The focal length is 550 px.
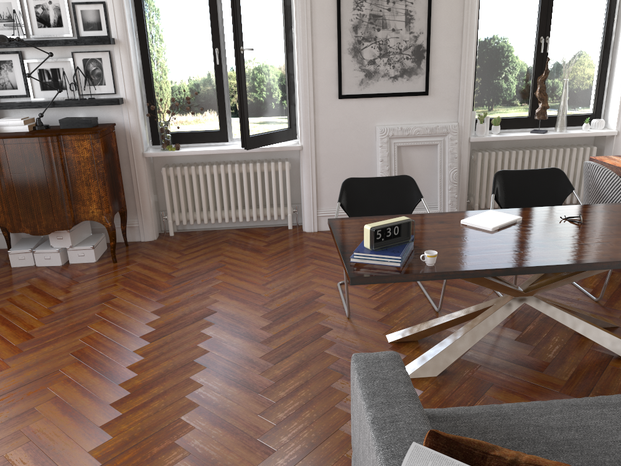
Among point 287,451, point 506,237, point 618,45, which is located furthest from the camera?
point 618,45

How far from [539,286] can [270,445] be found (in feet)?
5.91

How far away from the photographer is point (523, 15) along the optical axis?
18.2ft

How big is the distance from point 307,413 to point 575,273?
173cm

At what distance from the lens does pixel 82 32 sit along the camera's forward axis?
5009 millimetres

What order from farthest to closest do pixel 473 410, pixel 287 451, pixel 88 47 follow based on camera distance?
1. pixel 88 47
2. pixel 287 451
3. pixel 473 410

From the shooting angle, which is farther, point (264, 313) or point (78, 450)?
point (264, 313)

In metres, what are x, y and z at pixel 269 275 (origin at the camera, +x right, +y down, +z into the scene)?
(-0.35, 0.36, 4.69)

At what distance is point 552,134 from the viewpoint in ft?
18.5

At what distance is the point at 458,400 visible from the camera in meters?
2.93

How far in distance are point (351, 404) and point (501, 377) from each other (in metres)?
1.30

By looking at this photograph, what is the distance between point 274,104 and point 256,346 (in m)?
2.72

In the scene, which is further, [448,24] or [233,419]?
[448,24]

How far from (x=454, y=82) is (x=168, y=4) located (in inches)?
112

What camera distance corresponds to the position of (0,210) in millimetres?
4837

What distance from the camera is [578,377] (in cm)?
309

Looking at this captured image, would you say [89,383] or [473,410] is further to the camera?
[89,383]

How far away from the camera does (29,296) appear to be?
14.6 ft

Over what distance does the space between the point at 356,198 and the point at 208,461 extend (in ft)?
7.37

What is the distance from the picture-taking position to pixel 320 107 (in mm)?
5402

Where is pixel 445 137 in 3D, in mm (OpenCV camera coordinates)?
(1351, -957, 5547)

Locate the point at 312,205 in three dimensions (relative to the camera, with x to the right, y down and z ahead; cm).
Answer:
(2, -28, 567)

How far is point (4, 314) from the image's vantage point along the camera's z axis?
413 cm
